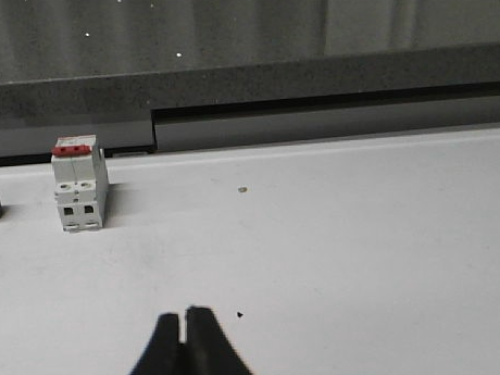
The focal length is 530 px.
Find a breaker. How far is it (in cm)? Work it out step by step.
Pixel: (79, 169)
Endpoints: (76, 136), (85, 229)
Apparent size = √((85 − 76)² + (229 − 136)²) = 93 px
Real size ≈ 8.4 cm
Depth = focal length × real size / apparent size = 530 × 8.4 / 93 = 47.9 cm
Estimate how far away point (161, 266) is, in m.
0.429
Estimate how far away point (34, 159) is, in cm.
59.7
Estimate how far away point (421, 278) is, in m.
0.397
